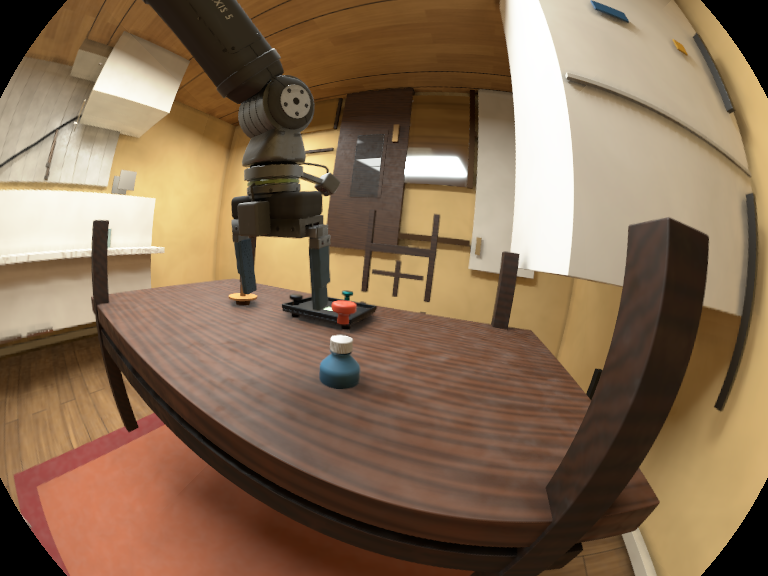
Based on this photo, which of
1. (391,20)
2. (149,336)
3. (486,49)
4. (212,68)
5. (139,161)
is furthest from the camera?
(139,161)

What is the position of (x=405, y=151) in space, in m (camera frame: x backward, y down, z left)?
(-2.038, -1.194, -0.188)

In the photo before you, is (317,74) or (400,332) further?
(317,74)

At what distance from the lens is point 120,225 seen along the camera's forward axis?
106.4 cm

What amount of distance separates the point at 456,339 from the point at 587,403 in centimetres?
35.4

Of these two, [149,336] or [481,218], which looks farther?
[481,218]

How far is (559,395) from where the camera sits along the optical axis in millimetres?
335

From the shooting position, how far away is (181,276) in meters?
2.484

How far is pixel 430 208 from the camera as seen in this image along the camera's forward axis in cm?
211.2

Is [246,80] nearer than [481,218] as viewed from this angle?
Yes

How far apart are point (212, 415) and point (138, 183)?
3.057 metres

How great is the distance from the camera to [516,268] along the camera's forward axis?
0.717 metres

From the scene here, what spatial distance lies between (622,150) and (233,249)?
349.8 centimetres

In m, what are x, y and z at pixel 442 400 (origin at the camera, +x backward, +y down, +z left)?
(-0.331, 0.157, -0.082)

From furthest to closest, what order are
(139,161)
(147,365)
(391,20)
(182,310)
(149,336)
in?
(139,161) → (391,20) → (182,310) → (149,336) → (147,365)

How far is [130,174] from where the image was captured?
137.1 cm

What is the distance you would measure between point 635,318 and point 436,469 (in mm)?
210

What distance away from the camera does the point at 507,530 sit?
0.130 m

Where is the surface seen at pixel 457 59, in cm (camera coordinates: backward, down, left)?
(-140.8, -179.8, -57.8)

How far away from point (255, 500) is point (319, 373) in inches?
33.89

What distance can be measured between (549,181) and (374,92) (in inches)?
91.85

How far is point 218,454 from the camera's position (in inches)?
9.27

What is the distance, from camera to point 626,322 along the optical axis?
0.121 metres
